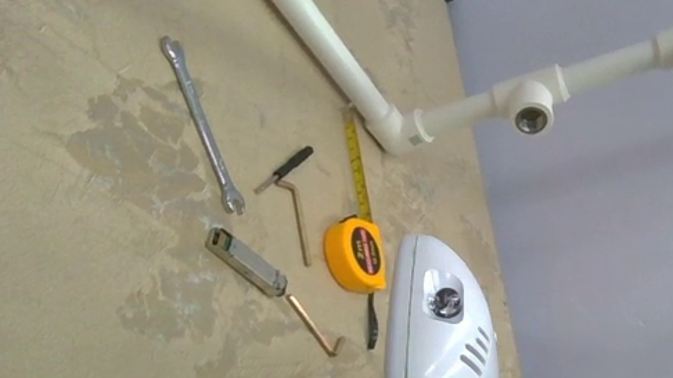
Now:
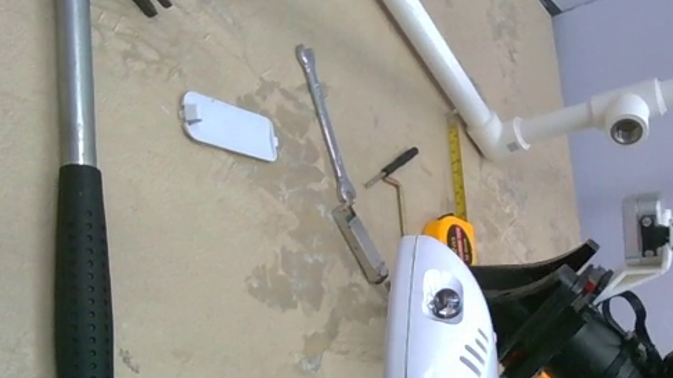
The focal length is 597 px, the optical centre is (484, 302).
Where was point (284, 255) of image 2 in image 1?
[164, 277]
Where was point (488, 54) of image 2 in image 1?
[382, 43]
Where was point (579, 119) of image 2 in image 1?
[482, 109]
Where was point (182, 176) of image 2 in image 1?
[23, 195]
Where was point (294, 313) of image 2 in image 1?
[181, 342]
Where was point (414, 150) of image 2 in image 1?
[308, 149]
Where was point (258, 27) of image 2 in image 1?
[110, 16]
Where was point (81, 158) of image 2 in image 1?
out of view
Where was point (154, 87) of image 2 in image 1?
out of view
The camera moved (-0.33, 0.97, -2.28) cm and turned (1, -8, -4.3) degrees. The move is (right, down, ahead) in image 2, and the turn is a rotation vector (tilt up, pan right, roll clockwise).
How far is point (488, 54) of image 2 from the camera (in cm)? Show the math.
In image 1: (382, 43)
Lens distortion: small
With the camera's turn undone = (382, 43) rotated by (-1, 8, 4.3) degrees = (486, 55)
Disparity in x = 486 - 488 = -2 px, too small to triangulate
Depth by eye ≈ 68.2 cm
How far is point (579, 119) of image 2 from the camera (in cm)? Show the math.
In image 1: (482, 109)
Lens distortion: small
With the camera's turn undone = (482, 109) rotated by (-1, 8, 4.3) degrees = (580, 122)
Disparity in y = 122 - 119 = 3 px, too small to triangulate
Depth by eye ≈ 56.0 cm
